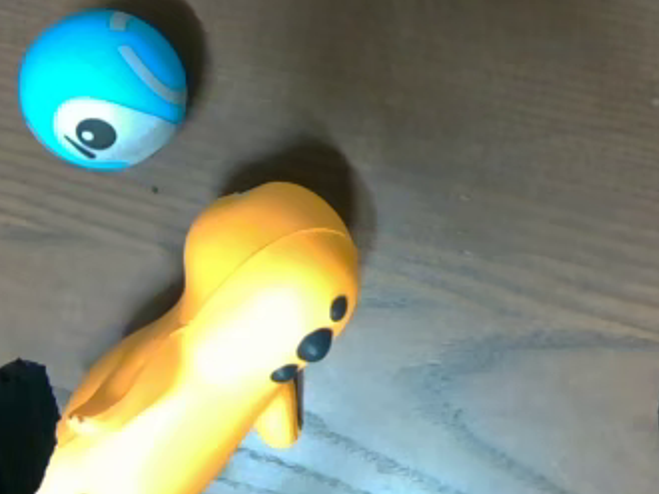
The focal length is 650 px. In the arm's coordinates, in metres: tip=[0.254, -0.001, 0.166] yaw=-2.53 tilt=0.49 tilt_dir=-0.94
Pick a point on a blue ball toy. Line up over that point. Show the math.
Blue ball toy: pixel (102, 75)
Going straight down, the gripper lands at: (350, 280)
Gap right in the picture ≈ -0.084 m
Gap up in the picture ≈ 0.068 m
Picture right, in the arm's axes = (cos(yaw), sin(yaw)) = (cos(-2.53), sin(-2.53)) = (-0.819, -0.574)
Picture up, in the arm's axes = (-sin(yaw), cos(yaw)) = (0.574, -0.819)
Move = gap right × picture right + gap up × picture up = -0.084 × (-0.819, -0.574) + 0.068 × (0.574, -0.819) = (0.108, -0.007) m
New position = tip + move = (0.254, -0.001) + (0.108, -0.007) = (0.362, -0.008) m
Length of the move = √(0.108² + (-0.007)²) = 0.108 m
Lined up to begin with (within 0.02 m)? 0.108 ≥ 0.02, so no
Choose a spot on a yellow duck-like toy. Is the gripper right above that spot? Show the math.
Yellow duck-like toy: pixel (192, 385)
Going straight down, the gripper lands at: (350, 280)
Gap right in the picture ≈ -0.051 m
Gap up in the picture ≈ -0.033 m
Picture right, in the arm's axes = (cos(yaw), sin(yaw)) = (cos(-2.53), sin(-2.53)) = (-0.819, -0.574)
Picture up, in the arm's axes = (-sin(yaw), cos(yaw)) = (0.574, -0.819)
Move = gap right × picture right + gap up × picture up = -0.051 × (-0.819, -0.574) + (-0.033) × (0.574, -0.819) = (0.023, 0.056) m
New position = tip + move = (0.254, -0.001) + (0.023, 0.056) = (0.277, 0.055) m
Length of the move = √(0.023² + 0.056²) = 0.061 m
Lined up (within 0.02 m)? 0.061 ≥ 0.02, so no
